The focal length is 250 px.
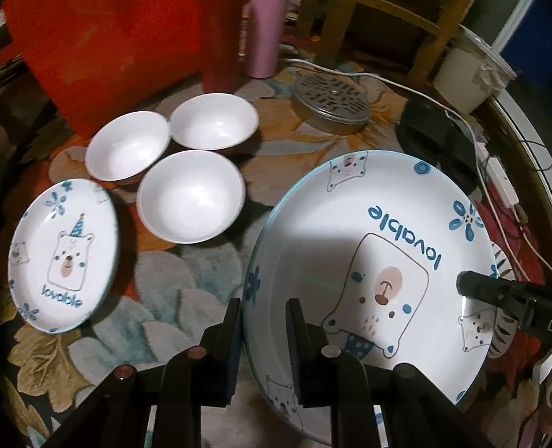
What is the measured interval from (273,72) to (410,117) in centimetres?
26.9

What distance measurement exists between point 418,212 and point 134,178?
0.28 metres

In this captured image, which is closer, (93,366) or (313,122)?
(93,366)

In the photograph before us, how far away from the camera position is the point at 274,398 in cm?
9.9

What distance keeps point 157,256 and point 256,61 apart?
1.182 ft

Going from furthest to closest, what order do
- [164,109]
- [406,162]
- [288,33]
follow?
[288,33] → [164,109] → [406,162]

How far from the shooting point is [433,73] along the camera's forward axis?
22.51 inches

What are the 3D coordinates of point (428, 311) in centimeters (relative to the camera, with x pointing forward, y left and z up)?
(14.7, -11.1, -6.1)

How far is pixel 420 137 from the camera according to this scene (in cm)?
38.1

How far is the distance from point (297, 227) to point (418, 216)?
0.09 meters

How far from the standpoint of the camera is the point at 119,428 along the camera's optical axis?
3.8cm

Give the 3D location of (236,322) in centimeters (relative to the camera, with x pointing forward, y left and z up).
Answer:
(9.6, 1.6, -4.1)

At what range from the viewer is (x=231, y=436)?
0.591 feet

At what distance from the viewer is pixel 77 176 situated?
0.27m

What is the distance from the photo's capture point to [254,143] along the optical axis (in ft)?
1.10

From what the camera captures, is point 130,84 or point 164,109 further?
point 164,109

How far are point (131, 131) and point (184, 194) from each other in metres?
0.13

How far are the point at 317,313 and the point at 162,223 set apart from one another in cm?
18.2

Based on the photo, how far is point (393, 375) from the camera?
0.06 m

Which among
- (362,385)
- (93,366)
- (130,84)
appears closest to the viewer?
(362,385)

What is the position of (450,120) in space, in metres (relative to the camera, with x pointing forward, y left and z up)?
(0.468, -0.434, 0.268)

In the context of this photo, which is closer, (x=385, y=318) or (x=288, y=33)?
(x=385, y=318)

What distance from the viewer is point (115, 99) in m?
0.28
